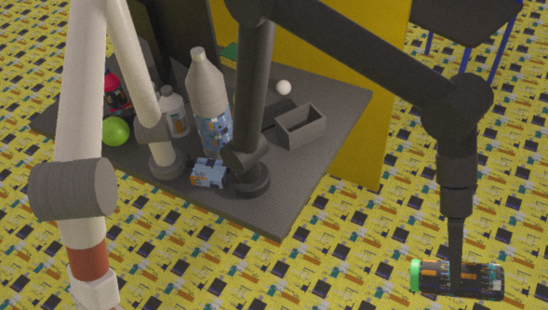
Depth ordering question: the bottle at <113, 91> in front of the spot at pixel <113, 66> relative to the camera? (Y/N) Y
Depth ordering question: the spot at pixel <490, 76> in front of the box at <209, 173> relative to the camera? (Y/N) N
Estimate how far from the lens the bin at <298, 121> is. (in metres) Round it. 1.2
Report the depth value at the spot at pixel <110, 29>. (in metres) Round it. 0.9
Would the spot at pixel <459, 299> be farther from the viewpoint than the spot at pixel <434, 10>? (Y/N) N
Now find how far the bin at <298, 121> is from the box at <209, 173>. (in metres) Round it. 0.3
